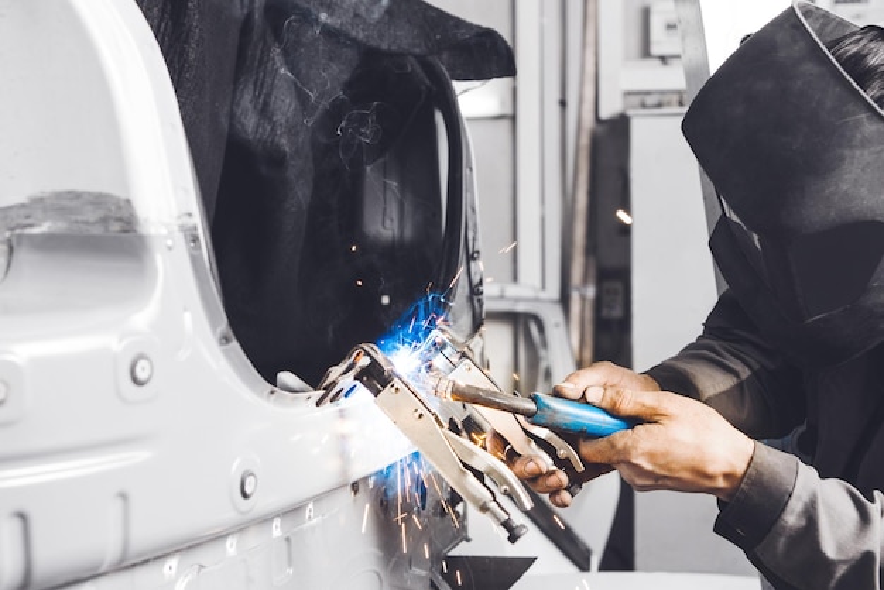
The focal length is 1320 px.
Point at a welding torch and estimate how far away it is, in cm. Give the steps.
Location: (538, 410)
Edge pixels: (435, 387), (631, 426)
Size in the image = √((631 − 435)² + (426 − 387)²) = 200 px
True size ≈ 18.6 cm
Distance from the camera = focal length × true size ÷ size in the image = 1320 × 18.6 ÷ 200 = 122.8 cm
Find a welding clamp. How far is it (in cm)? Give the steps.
Location: (432, 432)
Edge pixels: (345, 359), (526, 528)
Size in the image = √((526 − 345)² + (528 − 359)²) = 248 px
True size ≈ 21.0 cm
Distance from the camera = focal length × true size ÷ size in the image = 1320 × 21.0 ÷ 248 = 111.8 cm
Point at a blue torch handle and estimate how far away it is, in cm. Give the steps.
Location: (575, 417)
Edge pixels: (537, 408), (631, 426)
Size in the image = √((631 − 537)² + (426 − 408)²) = 96 px
True size ≈ 9.1 cm
Distance from the camera = focal length × true size ÷ size in the image = 1320 × 9.1 ÷ 96 = 125.1 cm
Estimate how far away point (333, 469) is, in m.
1.113
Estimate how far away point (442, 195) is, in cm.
159.4
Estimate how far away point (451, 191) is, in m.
1.563
